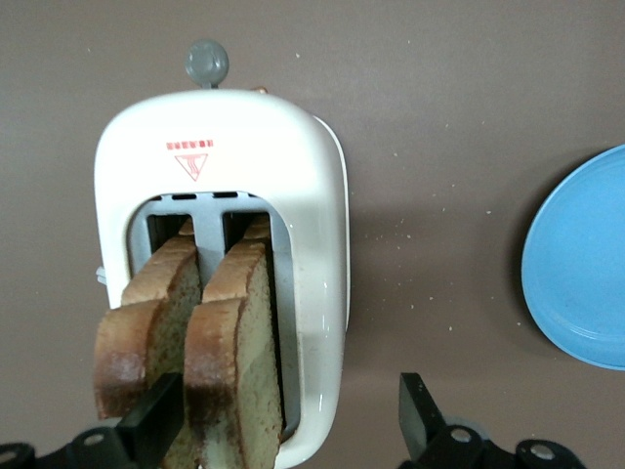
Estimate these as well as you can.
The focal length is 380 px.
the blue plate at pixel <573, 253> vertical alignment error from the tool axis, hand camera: Up by 0.03 m
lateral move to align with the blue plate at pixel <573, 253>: Right by 0.23 m
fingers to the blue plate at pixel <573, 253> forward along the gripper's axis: 0.17 m
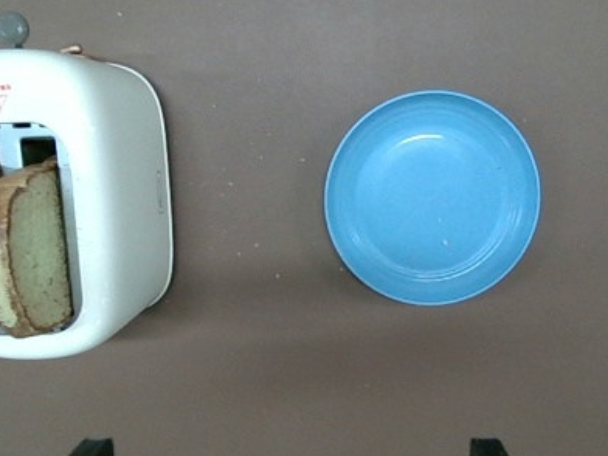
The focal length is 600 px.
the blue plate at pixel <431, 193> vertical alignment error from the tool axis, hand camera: Up by 0.06 m
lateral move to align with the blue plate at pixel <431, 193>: Right by 0.10 m
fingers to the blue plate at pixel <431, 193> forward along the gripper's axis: 0.41 m
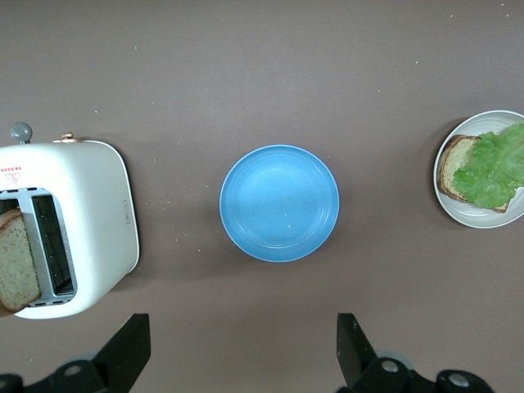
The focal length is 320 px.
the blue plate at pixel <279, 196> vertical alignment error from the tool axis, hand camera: Up by 0.04 m
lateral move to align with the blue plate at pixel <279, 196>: Right by 0.03 m
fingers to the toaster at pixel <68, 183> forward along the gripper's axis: 0.22 m
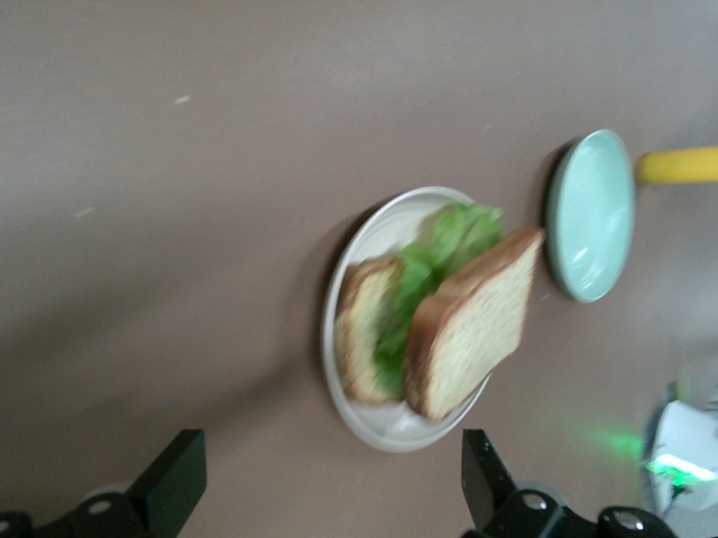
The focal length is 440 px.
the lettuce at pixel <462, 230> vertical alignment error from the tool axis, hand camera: Up by 0.08 m
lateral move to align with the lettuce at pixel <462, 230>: Right by 0.09 m
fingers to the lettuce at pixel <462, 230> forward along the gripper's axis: 0.18 m
